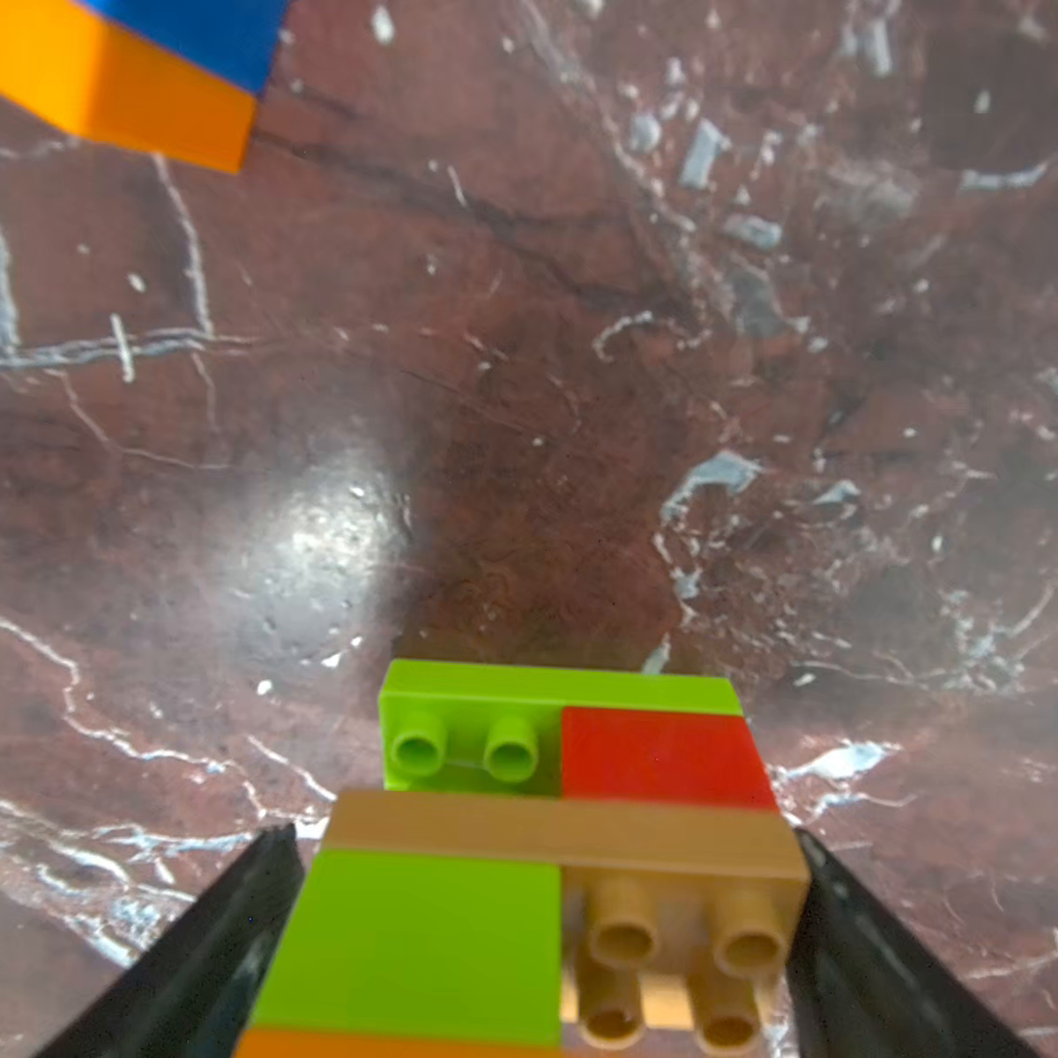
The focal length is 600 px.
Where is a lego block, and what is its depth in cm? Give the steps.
Location: (418, 949)
Endpoints: (283, 936), (560, 956)
Apparent size = √((560 − 283)² + (956 − 936)²) = 278 px
Physical size ≈ 3.1 cm
Distance from the camera = focal length × physical size / apparent size = 600 × 3.1 / 278 = 6.7 cm
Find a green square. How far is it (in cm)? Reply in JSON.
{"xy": [471, 721], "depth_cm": 10.4}
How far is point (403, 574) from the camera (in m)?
0.105
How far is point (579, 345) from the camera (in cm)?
9.0
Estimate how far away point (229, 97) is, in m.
0.073
